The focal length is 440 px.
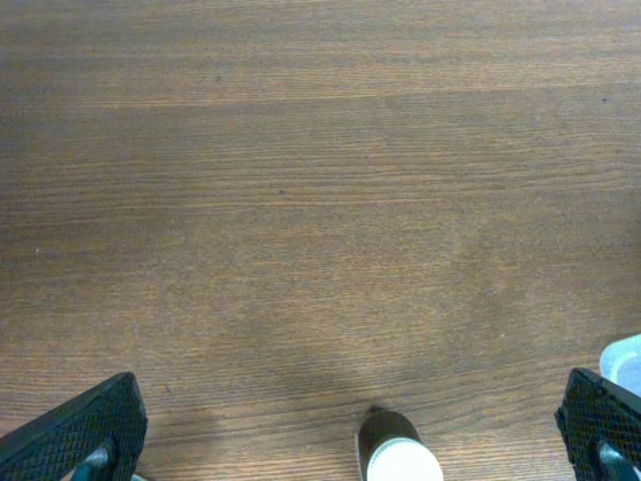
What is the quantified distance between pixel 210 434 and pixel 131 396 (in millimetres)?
215

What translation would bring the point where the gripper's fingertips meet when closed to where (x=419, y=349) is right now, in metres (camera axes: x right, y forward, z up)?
(0.063, 0.203, -0.042)

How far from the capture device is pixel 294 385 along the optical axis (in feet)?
0.967

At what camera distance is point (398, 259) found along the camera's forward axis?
324 mm

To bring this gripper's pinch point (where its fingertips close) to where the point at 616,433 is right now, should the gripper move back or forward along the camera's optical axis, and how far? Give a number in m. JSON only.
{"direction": "back", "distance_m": 0.023}

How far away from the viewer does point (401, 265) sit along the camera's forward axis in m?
0.322

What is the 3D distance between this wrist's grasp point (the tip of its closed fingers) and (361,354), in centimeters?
21.1

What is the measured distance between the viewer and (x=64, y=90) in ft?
1.319

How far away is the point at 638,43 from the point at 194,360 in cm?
48.7

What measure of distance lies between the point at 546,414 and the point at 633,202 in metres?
0.188

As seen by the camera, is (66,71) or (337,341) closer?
(337,341)

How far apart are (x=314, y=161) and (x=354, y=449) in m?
0.219

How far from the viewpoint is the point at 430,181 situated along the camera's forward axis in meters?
0.347

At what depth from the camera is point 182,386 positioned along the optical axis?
0.299m

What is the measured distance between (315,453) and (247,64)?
1.078 ft

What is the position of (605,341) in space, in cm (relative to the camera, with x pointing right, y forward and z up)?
(20.4, 29.1, -7.2)

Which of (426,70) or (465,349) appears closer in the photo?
(465,349)

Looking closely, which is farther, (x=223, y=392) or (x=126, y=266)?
(x=126, y=266)

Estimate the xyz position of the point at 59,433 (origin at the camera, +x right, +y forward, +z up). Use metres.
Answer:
(-0.042, 0.073, -0.031)

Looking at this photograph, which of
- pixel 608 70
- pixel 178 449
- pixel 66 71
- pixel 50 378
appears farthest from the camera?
pixel 66 71

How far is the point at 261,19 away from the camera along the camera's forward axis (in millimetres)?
424

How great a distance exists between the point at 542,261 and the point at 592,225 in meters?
0.054

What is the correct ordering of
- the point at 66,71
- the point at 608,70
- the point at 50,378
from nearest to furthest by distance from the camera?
the point at 50,378 → the point at 608,70 → the point at 66,71

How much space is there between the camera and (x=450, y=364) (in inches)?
11.52

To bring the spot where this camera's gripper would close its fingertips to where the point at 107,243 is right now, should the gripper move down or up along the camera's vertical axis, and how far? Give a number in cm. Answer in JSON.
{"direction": "up", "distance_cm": 3.1}

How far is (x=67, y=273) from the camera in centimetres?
33.6

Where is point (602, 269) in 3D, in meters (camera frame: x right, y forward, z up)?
(0.215, 0.311, -0.022)
